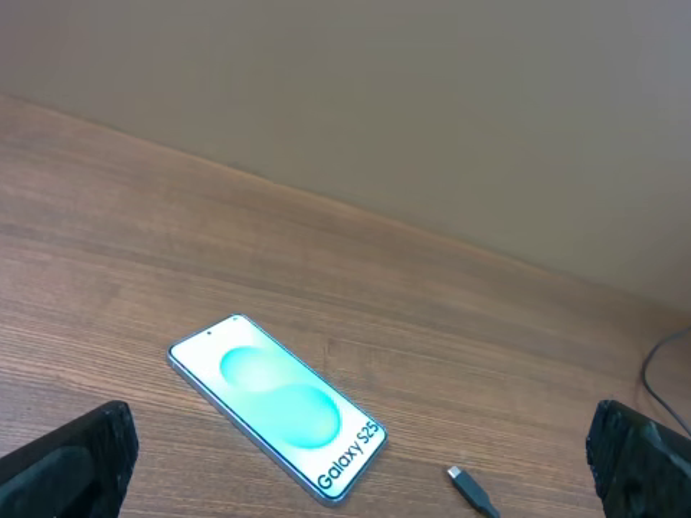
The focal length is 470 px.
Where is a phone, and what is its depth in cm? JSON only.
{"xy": [305, 425], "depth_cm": 30.2}
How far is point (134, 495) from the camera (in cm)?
23.1
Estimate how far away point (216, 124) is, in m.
0.568
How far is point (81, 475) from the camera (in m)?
0.077
